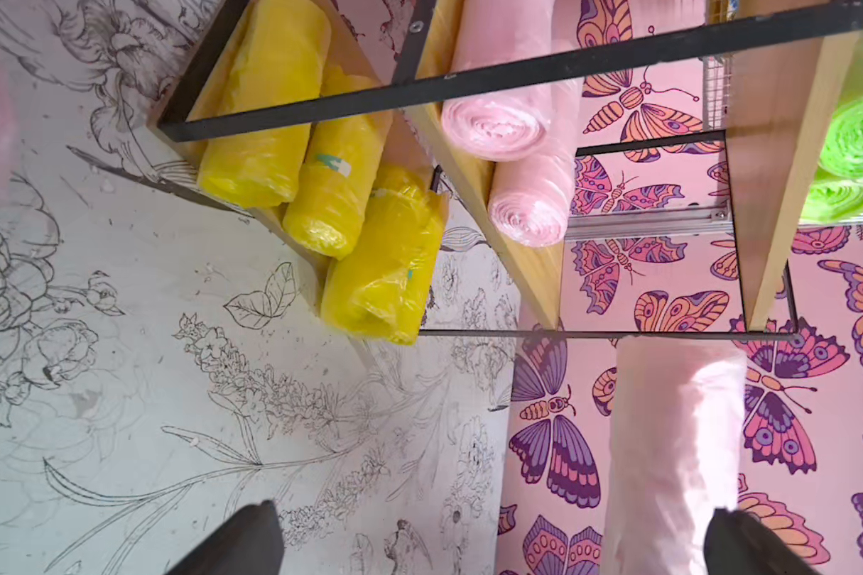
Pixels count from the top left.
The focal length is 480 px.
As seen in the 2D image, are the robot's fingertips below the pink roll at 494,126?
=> yes
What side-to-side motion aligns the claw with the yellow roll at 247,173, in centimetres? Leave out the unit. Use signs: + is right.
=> -14.4
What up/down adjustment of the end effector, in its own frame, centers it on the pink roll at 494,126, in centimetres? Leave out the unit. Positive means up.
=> 3.8
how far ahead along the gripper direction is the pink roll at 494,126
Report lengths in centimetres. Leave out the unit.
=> 18.1
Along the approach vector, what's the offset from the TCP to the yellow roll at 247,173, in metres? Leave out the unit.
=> 0.206
